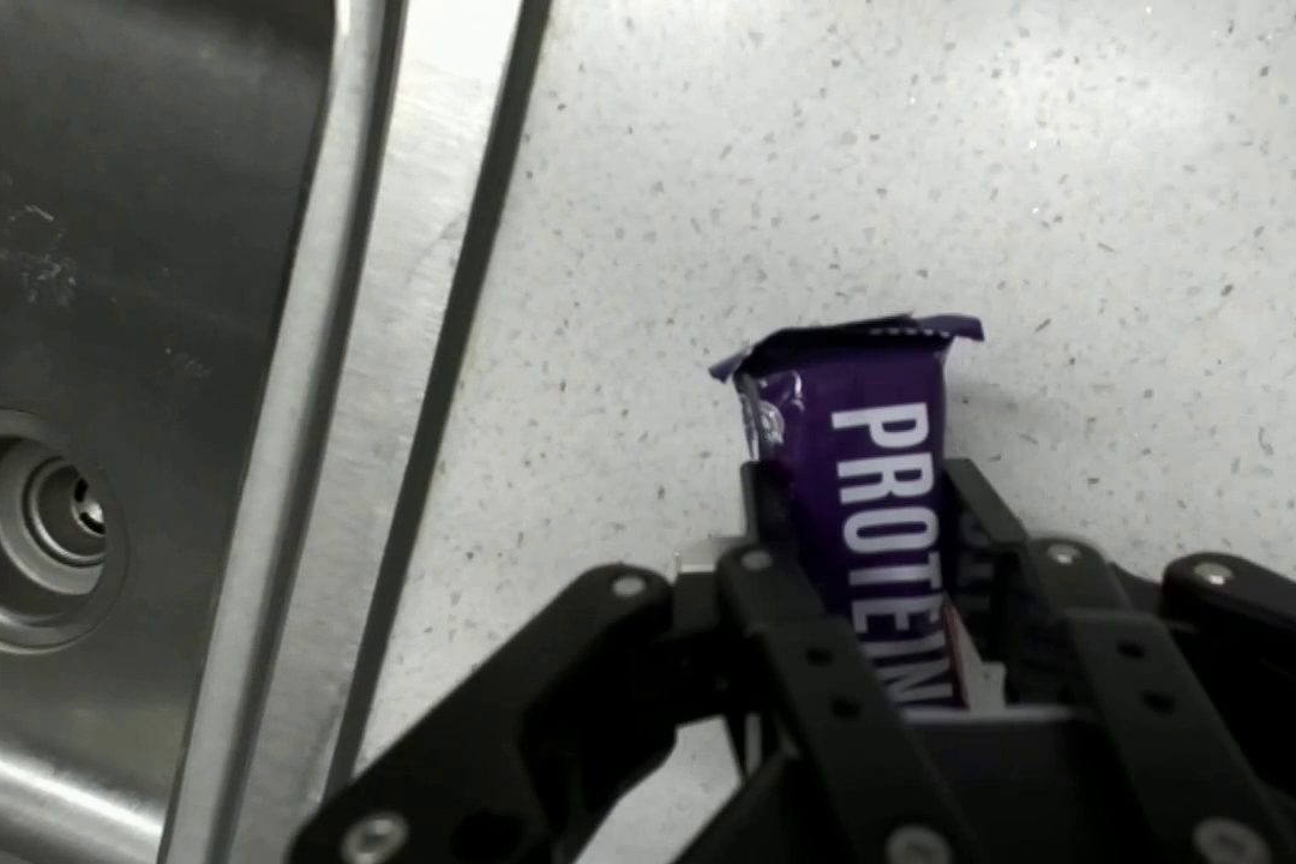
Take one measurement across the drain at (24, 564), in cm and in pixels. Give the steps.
True span ~ 11.3 cm
Edges: (24, 414), (24, 647)
Apparent span = 647 - 414 = 233 px
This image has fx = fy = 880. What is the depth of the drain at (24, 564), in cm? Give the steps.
Depth = focal length * true span / apparent span = 880 * 11.3 / 233 = 42.7 cm
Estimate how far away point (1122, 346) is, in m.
0.20
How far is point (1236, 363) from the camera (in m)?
0.20
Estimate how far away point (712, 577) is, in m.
0.13
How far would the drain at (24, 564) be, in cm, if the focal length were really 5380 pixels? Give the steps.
Depth = focal length * true span / apparent span = 5380 * 11.3 / 233 = 260.9 cm
